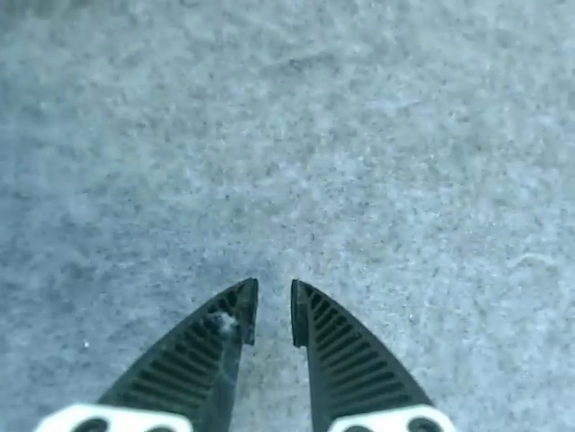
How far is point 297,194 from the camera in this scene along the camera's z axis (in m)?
0.16
